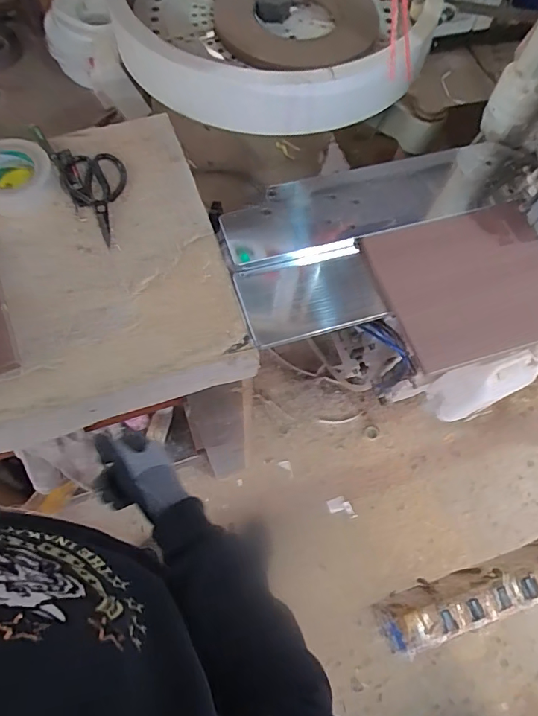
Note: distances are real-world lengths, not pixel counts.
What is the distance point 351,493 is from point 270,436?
0.333 m

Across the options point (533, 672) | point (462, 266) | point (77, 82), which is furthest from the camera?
point (77, 82)

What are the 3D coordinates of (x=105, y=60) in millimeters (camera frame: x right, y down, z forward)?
(-355, -646, 1010)

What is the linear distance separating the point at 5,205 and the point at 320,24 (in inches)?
29.21

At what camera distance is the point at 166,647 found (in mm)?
317

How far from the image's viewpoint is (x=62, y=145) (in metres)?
0.843

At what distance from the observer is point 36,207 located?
0.768m

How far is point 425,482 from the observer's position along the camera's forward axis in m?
1.592

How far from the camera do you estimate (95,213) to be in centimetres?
77.4

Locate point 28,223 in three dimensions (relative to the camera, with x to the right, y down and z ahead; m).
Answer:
(-0.390, -0.218, 0.754)

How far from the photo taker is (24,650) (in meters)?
0.249

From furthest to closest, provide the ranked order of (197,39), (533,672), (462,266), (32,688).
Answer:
(533,672)
(197,39)
(462,266)
(32,688)

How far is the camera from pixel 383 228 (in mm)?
772

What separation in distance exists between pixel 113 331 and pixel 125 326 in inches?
0.74

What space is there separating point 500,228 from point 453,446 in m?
1.050

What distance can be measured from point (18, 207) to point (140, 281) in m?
0.248

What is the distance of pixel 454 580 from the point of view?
0.648 meters

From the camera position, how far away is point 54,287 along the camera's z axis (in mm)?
719

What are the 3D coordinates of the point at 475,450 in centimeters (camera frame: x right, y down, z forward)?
(72.9, 32.8, 164.7)

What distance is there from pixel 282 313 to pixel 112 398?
0.840 m

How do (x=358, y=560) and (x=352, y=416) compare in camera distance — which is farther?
(x=352, y=416)

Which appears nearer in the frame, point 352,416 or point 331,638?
point 331,638

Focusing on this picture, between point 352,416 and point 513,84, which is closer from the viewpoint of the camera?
point 513,84
